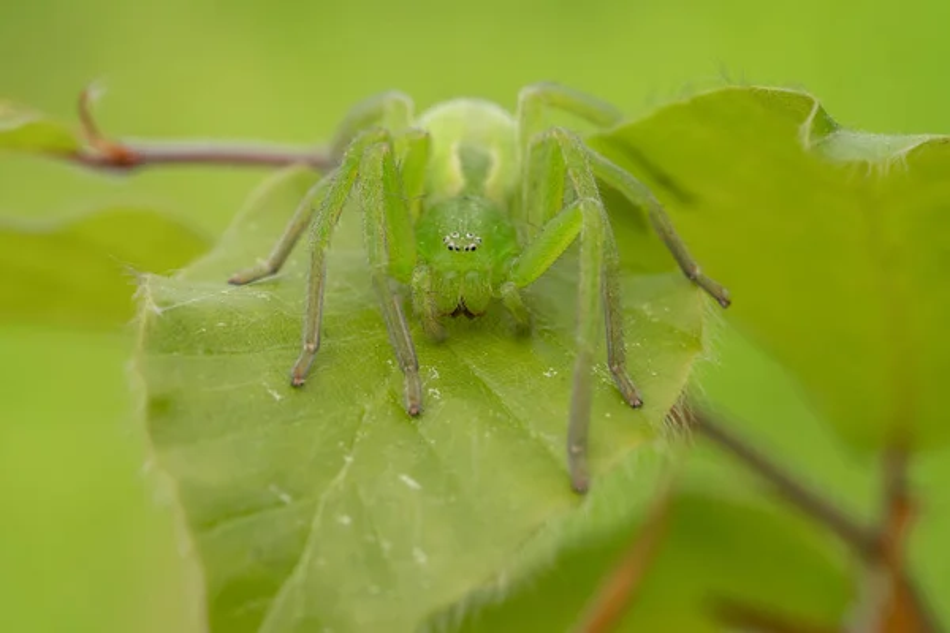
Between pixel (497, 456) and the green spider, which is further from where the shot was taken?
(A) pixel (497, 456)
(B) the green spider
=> B
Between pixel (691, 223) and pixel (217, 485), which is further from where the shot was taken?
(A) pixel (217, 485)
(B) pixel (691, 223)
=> B
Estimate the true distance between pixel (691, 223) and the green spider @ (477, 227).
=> 1.3 cm.
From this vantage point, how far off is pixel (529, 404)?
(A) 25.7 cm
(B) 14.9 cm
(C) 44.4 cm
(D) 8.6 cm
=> D
